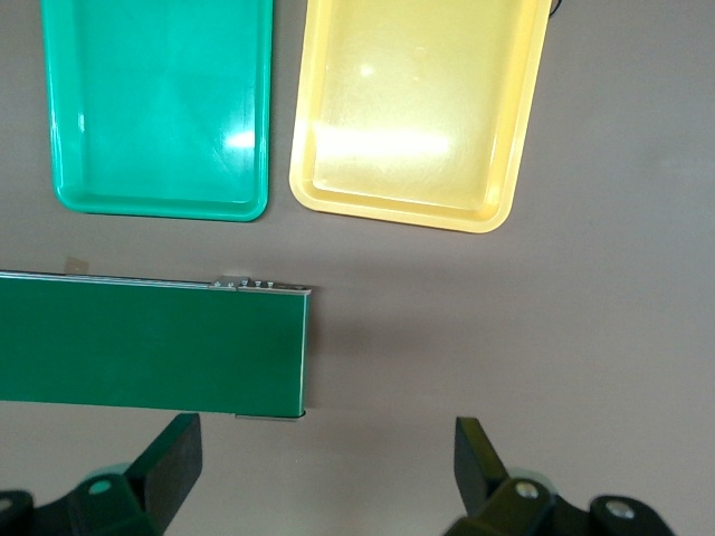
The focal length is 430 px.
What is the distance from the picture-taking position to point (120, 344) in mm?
493

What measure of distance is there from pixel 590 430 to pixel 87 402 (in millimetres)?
652

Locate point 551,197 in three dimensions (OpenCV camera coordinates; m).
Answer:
(0.239, -0.091, 0.539)

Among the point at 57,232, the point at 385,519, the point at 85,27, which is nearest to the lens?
the point at 85,27

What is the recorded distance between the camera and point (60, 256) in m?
0.545

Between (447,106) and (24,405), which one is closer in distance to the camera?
(447,106)

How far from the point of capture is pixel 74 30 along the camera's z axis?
0.497 meters

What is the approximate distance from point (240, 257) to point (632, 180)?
50.2 centimetres

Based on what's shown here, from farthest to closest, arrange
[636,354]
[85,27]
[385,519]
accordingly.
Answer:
[385,519]
[636,354]
[85,27]

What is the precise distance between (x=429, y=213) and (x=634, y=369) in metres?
0.357

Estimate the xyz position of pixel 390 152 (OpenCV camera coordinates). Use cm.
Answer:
(3.7, -14.3, 52.7)

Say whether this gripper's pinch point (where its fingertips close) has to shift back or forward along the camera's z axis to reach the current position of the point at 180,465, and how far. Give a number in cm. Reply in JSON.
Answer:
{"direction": "back", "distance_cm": 3.1}

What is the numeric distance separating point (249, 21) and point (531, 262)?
45.0 cm

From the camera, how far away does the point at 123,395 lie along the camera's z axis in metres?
0.503

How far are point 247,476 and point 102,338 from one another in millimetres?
276

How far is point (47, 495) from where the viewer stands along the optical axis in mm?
604

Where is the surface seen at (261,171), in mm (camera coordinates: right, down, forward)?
(-117, -117, 513)

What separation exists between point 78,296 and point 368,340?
34.4 centimetres

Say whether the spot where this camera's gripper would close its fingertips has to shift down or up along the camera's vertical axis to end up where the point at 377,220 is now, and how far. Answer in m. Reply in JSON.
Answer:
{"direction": "up", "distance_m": 0.121}

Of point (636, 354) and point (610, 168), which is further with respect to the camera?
point (636, 354)

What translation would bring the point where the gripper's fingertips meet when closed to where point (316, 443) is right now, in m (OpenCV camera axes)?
(-0.050, 0.181, 0.432)

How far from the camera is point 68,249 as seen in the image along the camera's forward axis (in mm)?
543

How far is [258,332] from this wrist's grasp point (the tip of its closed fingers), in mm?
348

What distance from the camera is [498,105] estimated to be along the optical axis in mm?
518

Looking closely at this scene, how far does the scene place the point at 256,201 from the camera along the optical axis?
1.711 feet

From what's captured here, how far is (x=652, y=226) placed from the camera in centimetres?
54.7
